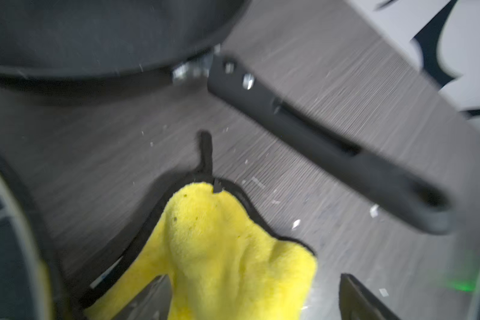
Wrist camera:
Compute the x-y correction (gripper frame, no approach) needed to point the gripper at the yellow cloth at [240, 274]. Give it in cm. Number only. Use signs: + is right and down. (-0.8, 4.3)
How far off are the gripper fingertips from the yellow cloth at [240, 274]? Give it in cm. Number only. 6.0
